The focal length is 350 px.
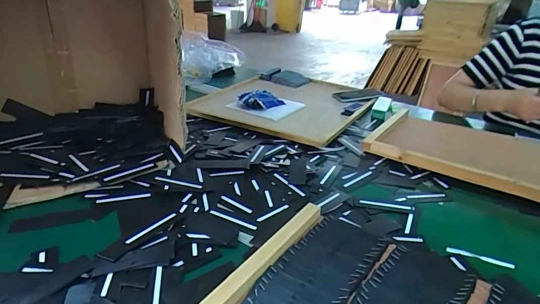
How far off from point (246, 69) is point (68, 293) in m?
1.070

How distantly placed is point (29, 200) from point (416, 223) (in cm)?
58.8

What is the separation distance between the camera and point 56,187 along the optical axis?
0.561 metres

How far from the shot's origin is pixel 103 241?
18.14 inches

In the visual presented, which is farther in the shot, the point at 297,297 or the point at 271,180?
the point at 271,180

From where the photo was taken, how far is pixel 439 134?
838 mm

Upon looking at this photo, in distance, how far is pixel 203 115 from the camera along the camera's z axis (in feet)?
2.905

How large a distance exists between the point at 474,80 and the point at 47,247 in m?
1.163

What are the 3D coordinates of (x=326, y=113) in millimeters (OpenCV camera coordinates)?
(153, -105, 953)

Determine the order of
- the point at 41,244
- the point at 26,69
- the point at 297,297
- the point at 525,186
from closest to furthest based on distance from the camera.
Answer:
the point at 297,297
the point at 41,244
the point at 525,186
the point at 26,69

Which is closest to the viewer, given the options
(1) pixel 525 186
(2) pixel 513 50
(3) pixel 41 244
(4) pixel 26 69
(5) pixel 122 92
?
(3) pixel 41 244

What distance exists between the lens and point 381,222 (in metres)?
0.530

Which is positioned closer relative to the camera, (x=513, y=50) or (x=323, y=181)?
(x=323, y=181)

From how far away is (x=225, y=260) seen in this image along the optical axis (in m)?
0.438

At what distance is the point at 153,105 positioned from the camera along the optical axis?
785mm

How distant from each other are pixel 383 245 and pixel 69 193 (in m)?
0.480

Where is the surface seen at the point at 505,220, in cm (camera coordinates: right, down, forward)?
(37.4, 10.9, 55.6)

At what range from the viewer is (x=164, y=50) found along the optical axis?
642 millimetres

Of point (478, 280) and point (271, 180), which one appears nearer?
point (478, 280)

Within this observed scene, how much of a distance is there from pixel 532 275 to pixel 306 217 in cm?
29.5

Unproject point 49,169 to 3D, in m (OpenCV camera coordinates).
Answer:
(-0.375, 0.030, 0.595)

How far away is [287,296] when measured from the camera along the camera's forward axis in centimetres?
38.2

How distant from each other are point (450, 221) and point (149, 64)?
2.151 ft
